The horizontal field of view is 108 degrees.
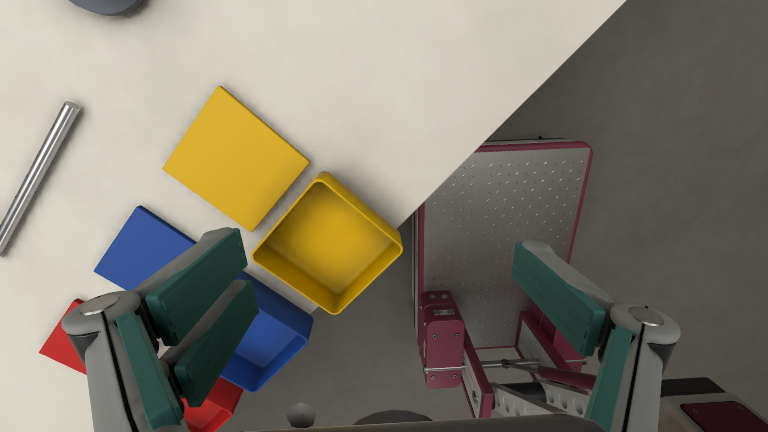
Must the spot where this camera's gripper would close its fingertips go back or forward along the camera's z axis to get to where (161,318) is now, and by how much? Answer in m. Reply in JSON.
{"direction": "back", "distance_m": 0.051}

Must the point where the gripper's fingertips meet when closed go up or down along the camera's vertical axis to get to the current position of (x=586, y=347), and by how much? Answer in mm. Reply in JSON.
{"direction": "down", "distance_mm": 18}

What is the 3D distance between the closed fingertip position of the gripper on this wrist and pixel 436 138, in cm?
23.7

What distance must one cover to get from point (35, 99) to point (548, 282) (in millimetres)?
495

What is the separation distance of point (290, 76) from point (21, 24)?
259 millimetres

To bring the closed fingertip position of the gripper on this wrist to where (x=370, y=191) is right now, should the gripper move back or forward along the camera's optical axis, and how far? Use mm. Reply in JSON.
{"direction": "forward", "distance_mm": 219}

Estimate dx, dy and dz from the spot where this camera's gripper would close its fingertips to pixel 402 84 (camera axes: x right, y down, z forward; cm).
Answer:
(2.1, -16.6, 17.8)

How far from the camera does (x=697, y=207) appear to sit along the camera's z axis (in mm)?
1202

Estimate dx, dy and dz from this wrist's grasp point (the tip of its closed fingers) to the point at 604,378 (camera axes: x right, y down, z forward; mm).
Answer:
(50, 14, -67)

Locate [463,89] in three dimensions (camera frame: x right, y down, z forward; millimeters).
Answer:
(88, -139, 313)

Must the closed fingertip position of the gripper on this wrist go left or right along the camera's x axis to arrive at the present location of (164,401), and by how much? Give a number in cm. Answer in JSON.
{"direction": "left", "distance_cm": 3.7}

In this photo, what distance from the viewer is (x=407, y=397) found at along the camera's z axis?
5.060ft

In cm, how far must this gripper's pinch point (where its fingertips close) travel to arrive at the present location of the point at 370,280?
22.1

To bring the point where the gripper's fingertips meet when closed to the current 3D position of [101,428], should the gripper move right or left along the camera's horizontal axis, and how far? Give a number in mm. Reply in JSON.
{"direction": "left", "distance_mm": 49}

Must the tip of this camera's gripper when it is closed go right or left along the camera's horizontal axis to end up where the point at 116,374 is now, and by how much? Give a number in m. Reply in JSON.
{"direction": "left", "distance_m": 0.050}

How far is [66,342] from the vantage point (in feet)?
1.326

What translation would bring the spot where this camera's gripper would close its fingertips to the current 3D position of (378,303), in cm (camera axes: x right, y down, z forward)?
(-2.5, 38.3, 118.6)

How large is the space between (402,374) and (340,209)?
55.52 inches

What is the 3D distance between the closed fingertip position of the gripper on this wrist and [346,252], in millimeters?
251

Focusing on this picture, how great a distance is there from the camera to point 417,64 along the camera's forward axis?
0.303 m
